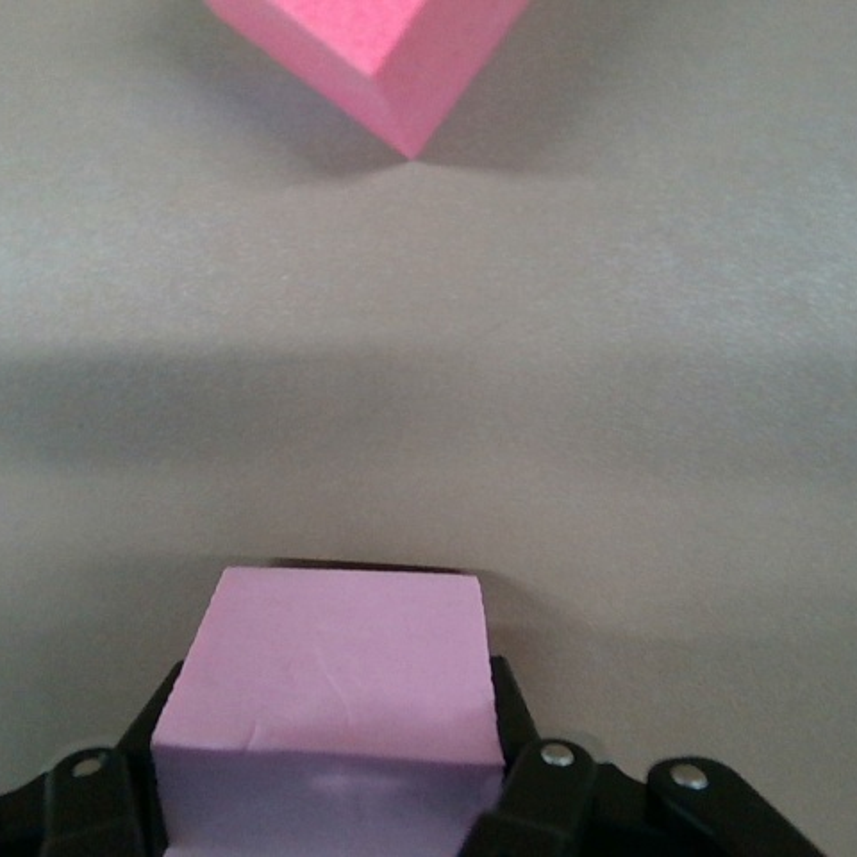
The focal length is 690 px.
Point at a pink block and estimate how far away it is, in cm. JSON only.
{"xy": [325, 731], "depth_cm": 11.3}
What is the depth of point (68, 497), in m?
0.186
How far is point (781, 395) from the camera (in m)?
0.160
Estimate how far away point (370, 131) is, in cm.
16.2
